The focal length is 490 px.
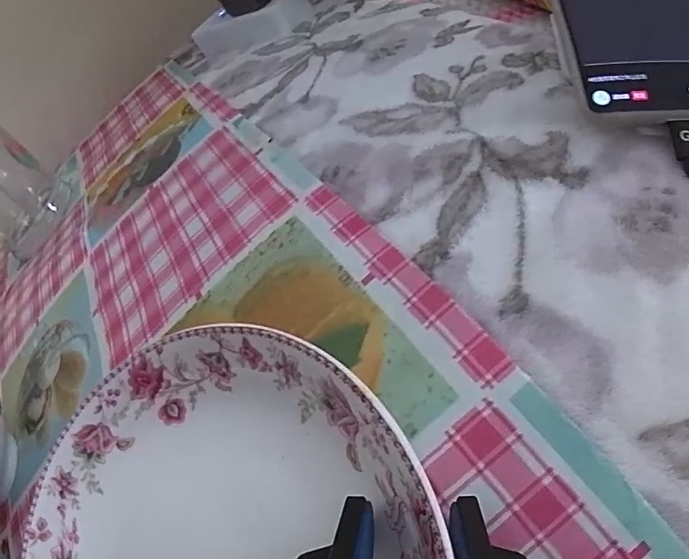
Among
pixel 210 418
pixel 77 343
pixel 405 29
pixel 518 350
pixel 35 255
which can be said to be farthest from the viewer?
pixel 35 255

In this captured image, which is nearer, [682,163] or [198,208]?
[682,163]

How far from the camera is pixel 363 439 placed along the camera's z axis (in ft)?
0.41

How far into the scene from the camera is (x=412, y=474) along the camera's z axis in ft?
0.35

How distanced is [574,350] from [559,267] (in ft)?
0.10

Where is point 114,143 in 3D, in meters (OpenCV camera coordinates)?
(-0.217, -0.137, 0.413)

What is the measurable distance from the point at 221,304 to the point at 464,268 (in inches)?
4.07

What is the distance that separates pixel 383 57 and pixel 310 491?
24.3 centimetres

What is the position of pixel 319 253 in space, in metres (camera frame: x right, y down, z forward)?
(-0.010, -0.011, 0.194)

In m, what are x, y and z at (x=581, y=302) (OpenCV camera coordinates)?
(0.071, 0.005, 0.134)

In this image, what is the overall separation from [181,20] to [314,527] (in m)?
0.60

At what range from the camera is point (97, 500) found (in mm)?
164

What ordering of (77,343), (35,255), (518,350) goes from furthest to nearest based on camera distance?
(35,255), (77,343), (518,350)

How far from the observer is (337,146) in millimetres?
232

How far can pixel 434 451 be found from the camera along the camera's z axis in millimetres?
129

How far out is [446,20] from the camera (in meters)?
0.28

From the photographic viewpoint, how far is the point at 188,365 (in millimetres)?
162

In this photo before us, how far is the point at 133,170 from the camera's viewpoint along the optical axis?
1.118 ft

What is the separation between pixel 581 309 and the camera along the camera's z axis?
13.3 cm

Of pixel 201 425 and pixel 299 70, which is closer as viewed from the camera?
pixel 201 425

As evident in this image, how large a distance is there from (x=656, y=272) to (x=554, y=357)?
0.04 metres

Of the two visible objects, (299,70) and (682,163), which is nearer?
(682,163)

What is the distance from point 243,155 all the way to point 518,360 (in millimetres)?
197
